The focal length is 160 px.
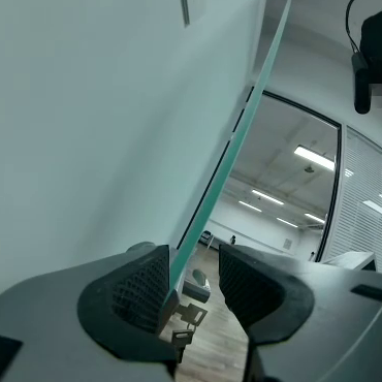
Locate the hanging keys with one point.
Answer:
(186, 305)

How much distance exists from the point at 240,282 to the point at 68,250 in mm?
256

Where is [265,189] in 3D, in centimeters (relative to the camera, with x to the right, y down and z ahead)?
(265.8, -1.6, 523.6)

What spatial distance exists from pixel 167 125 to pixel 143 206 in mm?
211

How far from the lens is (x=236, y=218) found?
5276 millimetres

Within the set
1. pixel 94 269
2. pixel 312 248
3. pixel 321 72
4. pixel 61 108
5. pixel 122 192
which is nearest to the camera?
pixel 94 269

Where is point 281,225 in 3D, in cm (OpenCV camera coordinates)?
(318.1, 128.8, 507.5)

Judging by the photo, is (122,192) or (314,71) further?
(314,71)

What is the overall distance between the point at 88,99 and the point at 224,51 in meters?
0.505

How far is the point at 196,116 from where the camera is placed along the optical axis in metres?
0.449

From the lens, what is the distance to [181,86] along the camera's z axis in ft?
0.970

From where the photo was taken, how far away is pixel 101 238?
0.919 feet

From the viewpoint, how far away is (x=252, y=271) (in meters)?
0.066

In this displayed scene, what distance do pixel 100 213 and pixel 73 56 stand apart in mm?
229

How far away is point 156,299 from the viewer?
8.8 cm

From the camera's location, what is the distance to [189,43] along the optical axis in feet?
0.768

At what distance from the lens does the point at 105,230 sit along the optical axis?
0.282 meters

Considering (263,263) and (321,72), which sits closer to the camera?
(263,263)
